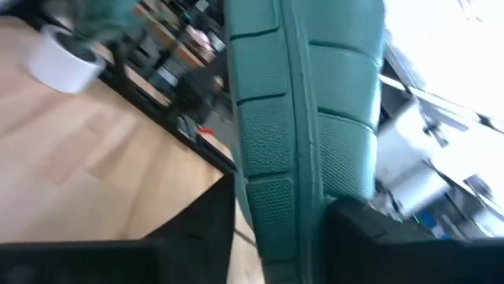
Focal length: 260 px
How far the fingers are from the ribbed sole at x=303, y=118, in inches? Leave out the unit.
1.5
